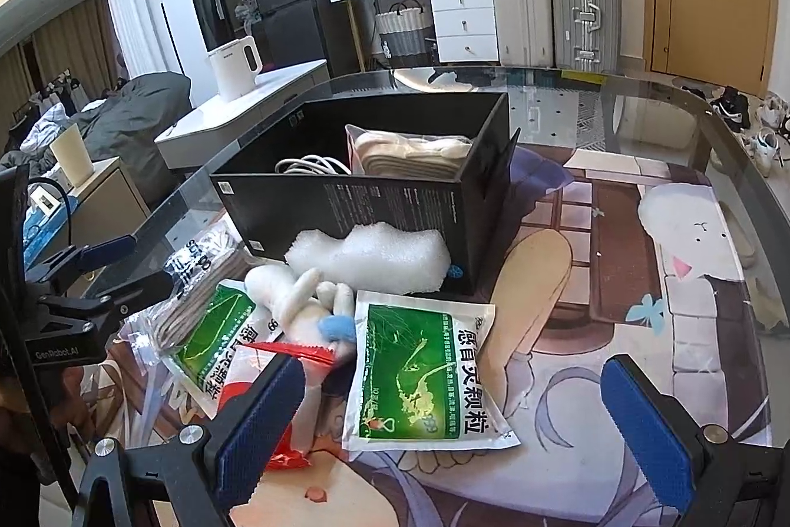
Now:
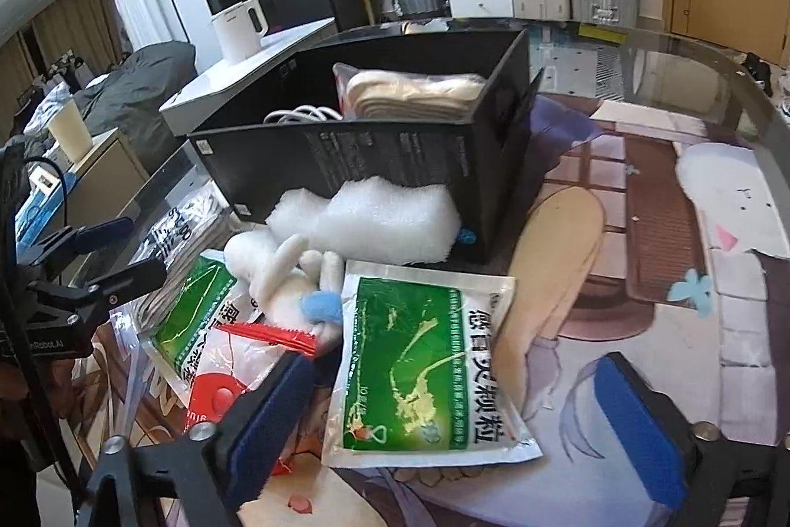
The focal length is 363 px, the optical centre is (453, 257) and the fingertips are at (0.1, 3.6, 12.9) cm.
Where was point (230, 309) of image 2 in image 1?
[249, 332]
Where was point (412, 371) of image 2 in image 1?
[414, 376]
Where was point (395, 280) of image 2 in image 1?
[398, 307]
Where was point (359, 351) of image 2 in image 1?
[371, 360]
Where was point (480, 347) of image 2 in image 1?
[467, 358]
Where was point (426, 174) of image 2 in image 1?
[423, 221]
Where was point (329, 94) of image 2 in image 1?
[335, 146]
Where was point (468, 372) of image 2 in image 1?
[458, 377]
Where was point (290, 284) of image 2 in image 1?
[307, 309]
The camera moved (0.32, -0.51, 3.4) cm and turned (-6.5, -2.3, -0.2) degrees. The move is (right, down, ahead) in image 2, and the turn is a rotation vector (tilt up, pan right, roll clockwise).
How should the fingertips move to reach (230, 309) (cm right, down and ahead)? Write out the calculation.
Same point in image 1: (249, 332)
Lens distortion: too large to triangulate
Depth by eye ~ 15.8 cm
Right of the camera ~ -11.4 cm
Down from the camera ~ 2.6 cm
Offset = (right, down, depth) - fingertips = (-11.4, 2.6, 15.8) - (0.1, 3.6, 12.9) = (-11.5, -1.0, 2.9) cm
Between the fingers? no
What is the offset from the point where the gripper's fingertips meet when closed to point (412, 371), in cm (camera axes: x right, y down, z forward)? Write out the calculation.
Same point in image 1: (414, 376)
Lens distortion: small
With the camera's turn undone = (414, 376) rotated by (6.5, 2.3, 0.2) degrees = (429, 331)
Disparity in y = 331 - 371 = -40 px
Pixels from centre = 331 - 257 = 74 px
Depth = (focal length * move down - pixels from centre * move ahead) / disparity = (363 * (-0.51) - 74 * 3.4) / (-40) = (-185.13 - 251.6) / (-40) = -436.73 / (-40) = 10.9 cm
Right of the camera = (x - centre x) * depth / focal length = (412 - 453) * 10.9 / 363 = -1.2 cm
Down from the camera = (y - centre y) * depth / focal length = (371 - 257) * 10.9 / 363 = 3.4 cm
Offset = (right, down, depth) - fingertips = (-1.2, 3.4, 10.9) - (0.1, 3.6, 12.9) = (-1.3, -0.2, -2.0) cm
Between the fingers? yes
